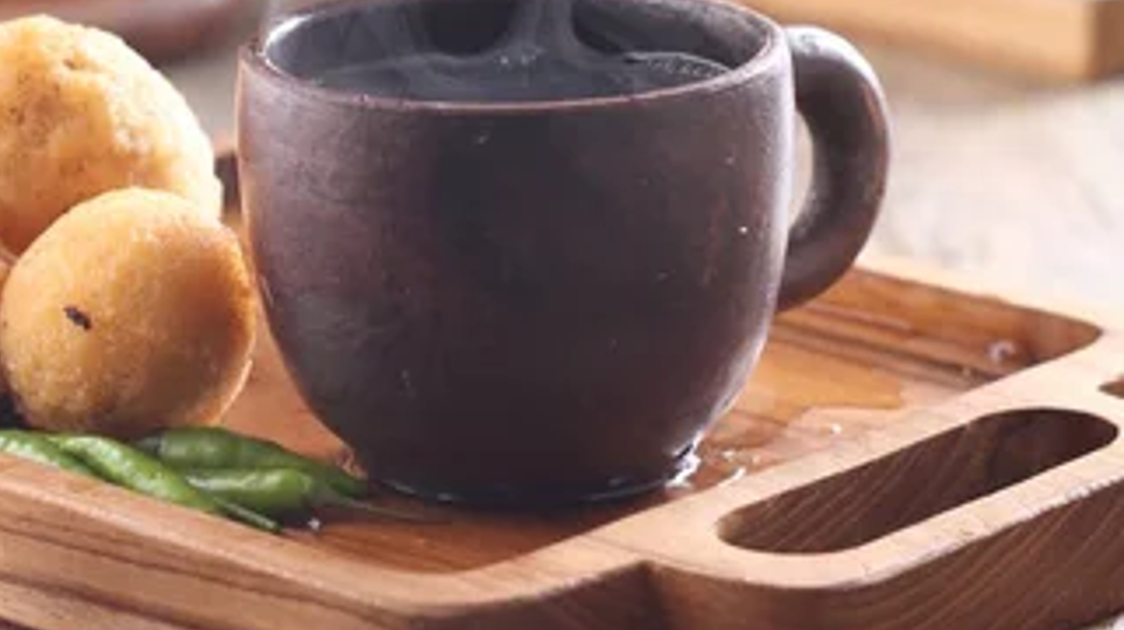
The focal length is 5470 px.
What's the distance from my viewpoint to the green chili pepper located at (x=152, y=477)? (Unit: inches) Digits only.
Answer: 34.3
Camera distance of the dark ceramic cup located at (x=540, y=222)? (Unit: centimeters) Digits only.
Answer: 84.7
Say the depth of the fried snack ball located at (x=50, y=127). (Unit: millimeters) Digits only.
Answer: 931
